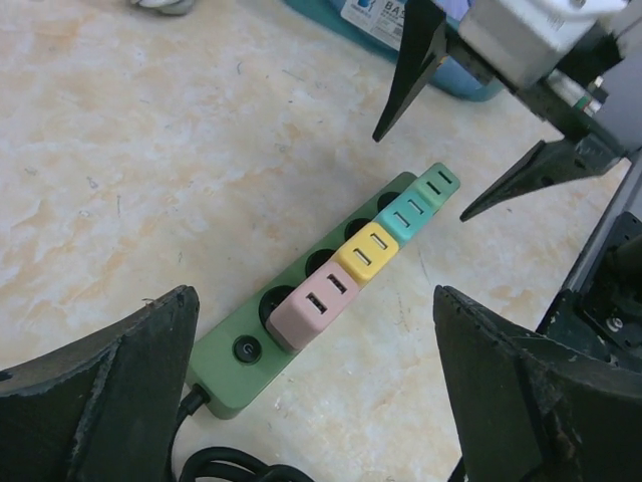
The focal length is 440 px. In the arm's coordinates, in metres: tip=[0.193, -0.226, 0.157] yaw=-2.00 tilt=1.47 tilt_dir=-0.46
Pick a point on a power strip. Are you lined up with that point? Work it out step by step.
Power strip: pixel (237, 360)
Spot straight below the gripper: (249, 386)
Offset right in the image ≈ -0.008 m
Offset up in the image ≈ 0.013 m
Image right, in the arm's axes = (cos(yaw), sin(yaw)) = (cos(-2.00), sin(-2.00)) = (-0.416, -0.909)
Image up, in the arm's axes = (-sin(yaw), cos(yaw)) = (0.909, -0.416)
Move = offset right × image right + offset up × image up = -0.008 × (-0.416, -0.909) + 0.013 × (0.909, -0.416) = (0.015, 0.002) m
New position = tip + move = (0.193, -0.226) + (0.015, 0.002) = (0.208, -0.224) m
Distance to move = √(0.015² + 0.002²) = 0.015 m
Lined up (within 0.02 m)? 0.015 < 0.02, so yes
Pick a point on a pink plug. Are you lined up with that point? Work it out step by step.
Pink plug: pixel (320, 298)
Spot straight below the gripper: (249, 386)
Offset right in the image ≈ 0.026 m
Offset up in the image ≈ 0.035 m
Image right, in the arm's axes = (cos(yaw), sin(yaw)) = (cos(-2.00), sin(-2.00)) = (-0.416, -0.909)
Image up, in the arm's axes = (-sin(yaw), cos(yaw)) = (0.909, -0.416)
Move = offset right × image right + offset up × image up = 0.026 × (-0.416, -0.909) + 0.035 × (0.909, -0.416) = (0.021, -0.038) m
New position = tip + move = (0.193, -0.226) + (0.021, -0.038) = (0.214, -0.264) m
Distance to move = √(0.021² + (-0.038)²) = 0.043 m
Lined up (within 0.02 m)? 0.043 ≥ 0.02, so no
